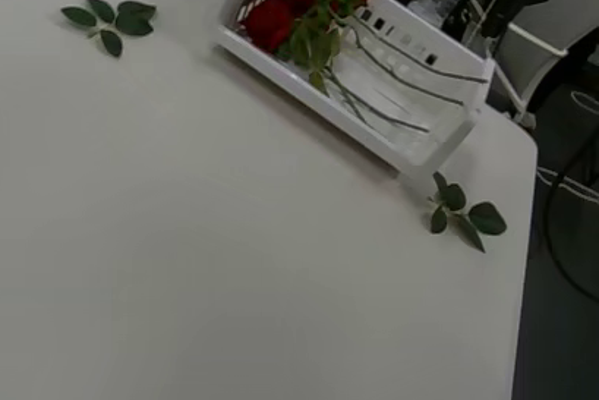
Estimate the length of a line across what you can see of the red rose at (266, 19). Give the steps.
True size ≈ 6.4 cm
Edge pixels: (254, 7), (286, 39)
Size in pixels = √((286 - 254)² + (39 - 7)²) = 45 px
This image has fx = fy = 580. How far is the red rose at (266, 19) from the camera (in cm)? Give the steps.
Depth = focal length × true size / size in pixels = 580 × 6.4 / 45 = 82.5 cm
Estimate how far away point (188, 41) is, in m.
0.77
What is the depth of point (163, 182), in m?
0.56
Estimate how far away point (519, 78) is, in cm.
194.3
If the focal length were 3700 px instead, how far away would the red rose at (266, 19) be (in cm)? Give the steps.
Depth = focal length × true size / size in pixels = 3700 × 6.4 / 45 = 526.2 cm
